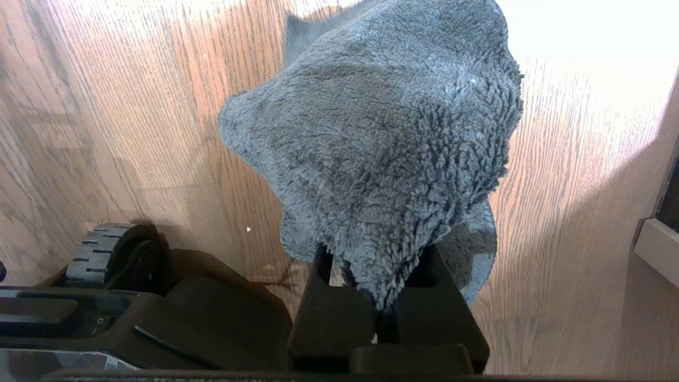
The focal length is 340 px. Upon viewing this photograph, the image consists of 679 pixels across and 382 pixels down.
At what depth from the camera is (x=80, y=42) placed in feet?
1.347

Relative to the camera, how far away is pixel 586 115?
0.444 metres

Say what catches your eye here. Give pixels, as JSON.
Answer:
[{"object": "cloth", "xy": [382, 143]}]

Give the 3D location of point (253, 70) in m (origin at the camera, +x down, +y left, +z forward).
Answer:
(-0.155, 0.111, 0.425)

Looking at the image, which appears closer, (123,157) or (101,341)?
(101,341)

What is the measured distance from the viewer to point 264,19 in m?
0.400

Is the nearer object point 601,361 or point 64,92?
point 64,92

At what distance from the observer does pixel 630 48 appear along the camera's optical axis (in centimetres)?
40.7

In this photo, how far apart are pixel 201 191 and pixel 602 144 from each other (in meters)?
0.565

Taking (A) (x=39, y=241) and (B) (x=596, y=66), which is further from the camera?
(A) (x=39, y=241)

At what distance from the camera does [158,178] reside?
1.608ft

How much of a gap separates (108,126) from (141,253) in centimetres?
17.9

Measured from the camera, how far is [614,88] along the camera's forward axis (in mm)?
429

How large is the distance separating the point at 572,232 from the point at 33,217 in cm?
83.2

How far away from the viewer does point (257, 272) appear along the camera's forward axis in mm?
562

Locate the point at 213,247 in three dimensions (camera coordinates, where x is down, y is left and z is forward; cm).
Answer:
(8.4, 20.4, 54.2)

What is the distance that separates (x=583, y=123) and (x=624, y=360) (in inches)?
19.58

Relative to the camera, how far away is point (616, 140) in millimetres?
458
